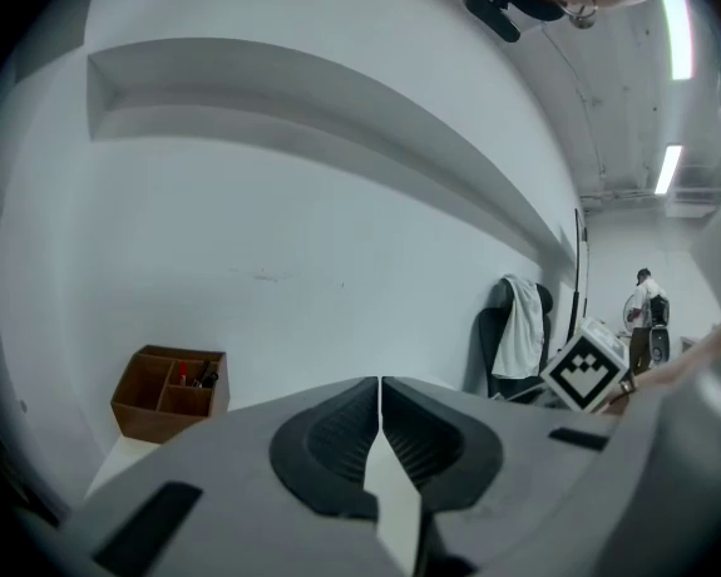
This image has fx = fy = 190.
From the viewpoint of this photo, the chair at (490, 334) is 675mm away.
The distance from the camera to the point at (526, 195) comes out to 562mm.
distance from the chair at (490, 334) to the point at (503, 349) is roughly 81mm
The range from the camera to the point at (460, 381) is 723mm.
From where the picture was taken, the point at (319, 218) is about 422mm away.
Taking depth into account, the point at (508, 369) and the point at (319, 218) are 860mm apart.
